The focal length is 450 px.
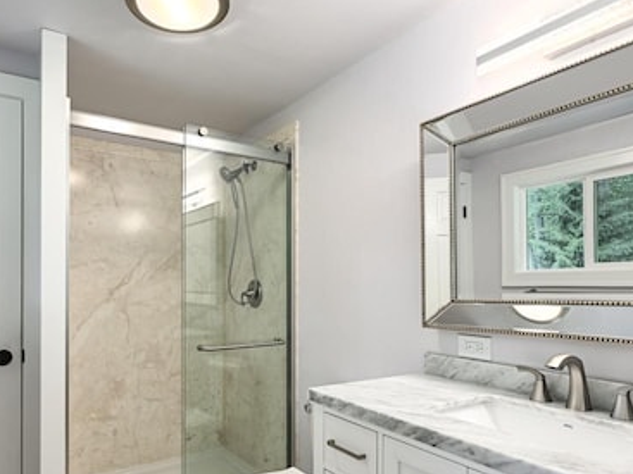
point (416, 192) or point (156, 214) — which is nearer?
point (416, 192)

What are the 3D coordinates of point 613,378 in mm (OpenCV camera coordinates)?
(808, 401, 1352)

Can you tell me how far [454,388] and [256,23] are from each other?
1561 millimetres

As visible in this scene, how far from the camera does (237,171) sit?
2.41m

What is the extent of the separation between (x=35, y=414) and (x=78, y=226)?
1262 millimetres

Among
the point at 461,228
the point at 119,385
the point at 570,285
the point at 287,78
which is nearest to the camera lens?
the point at 570,285

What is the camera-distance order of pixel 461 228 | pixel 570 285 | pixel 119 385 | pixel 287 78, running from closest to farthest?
pixel 570 285
pixel 461 228
pixel 287 78
pixel 119 385

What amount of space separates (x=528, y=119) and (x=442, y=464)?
1097mm

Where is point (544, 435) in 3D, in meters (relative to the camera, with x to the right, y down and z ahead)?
(0.62, 0.55, 1.30)

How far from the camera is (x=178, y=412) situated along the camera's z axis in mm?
2972

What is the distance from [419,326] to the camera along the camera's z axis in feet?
6.01

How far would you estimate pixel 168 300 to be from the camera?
3.02 meters

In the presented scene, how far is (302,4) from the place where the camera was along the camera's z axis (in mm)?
1776

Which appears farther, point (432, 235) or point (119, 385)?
point (119, 385)

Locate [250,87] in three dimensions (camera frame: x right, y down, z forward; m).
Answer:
(-0.36, -0.77, 2.43)

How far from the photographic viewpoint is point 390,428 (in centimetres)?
119

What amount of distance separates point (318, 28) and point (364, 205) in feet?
2.48

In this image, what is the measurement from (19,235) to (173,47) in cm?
108

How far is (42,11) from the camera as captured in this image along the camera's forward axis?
1693mm

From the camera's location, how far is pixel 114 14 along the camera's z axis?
68.6 inches

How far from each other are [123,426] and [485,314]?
2390 mm

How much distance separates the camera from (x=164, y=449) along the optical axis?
2.89m

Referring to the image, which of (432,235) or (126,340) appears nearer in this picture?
(432,235)
